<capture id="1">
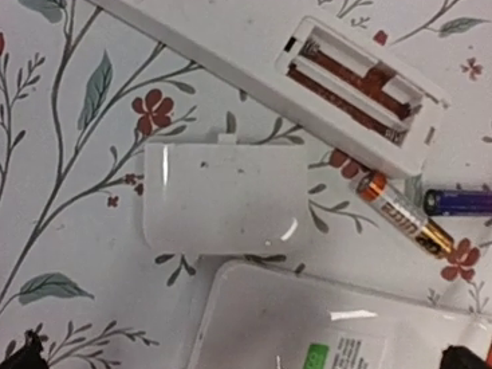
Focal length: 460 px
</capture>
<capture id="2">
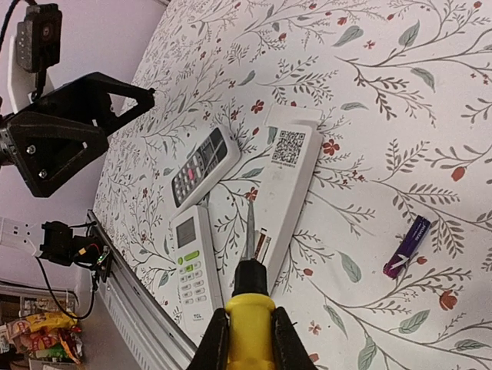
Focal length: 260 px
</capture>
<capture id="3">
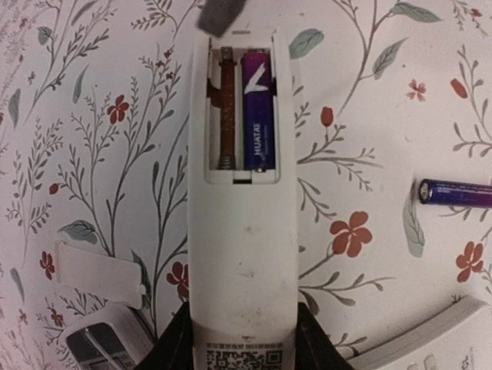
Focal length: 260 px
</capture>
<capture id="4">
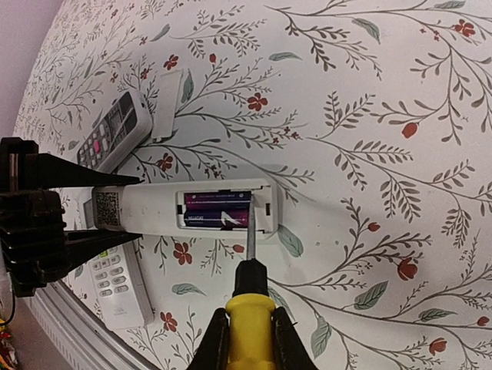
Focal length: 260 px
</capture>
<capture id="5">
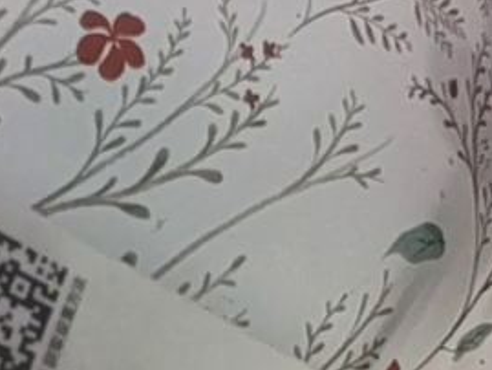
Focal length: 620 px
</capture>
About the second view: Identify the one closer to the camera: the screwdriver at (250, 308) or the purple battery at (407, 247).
The screwdriver
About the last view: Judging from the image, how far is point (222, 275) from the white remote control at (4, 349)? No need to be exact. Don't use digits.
Five centimetres
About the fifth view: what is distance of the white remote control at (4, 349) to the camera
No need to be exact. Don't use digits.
Seven centimetres
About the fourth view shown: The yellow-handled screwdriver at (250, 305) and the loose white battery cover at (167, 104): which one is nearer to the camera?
The yellow-handled screwdriver
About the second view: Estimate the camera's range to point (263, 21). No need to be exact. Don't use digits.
Thirty centimetres
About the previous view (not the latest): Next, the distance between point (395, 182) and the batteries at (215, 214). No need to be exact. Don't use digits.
Eleven centimetres
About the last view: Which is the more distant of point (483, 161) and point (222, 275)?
Point (483, 161)
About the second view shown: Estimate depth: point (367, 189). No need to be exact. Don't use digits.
Seventeen centimetres
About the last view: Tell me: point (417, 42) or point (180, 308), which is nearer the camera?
Point (180, 308)
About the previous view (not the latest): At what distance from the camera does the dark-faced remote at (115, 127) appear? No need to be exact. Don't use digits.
Twenty-two centimetres
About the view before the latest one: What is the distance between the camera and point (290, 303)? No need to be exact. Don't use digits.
Fifteen centimetres
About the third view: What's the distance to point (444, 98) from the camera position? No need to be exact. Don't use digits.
Nine centimetres
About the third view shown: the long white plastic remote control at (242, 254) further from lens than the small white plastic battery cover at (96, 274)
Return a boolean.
False
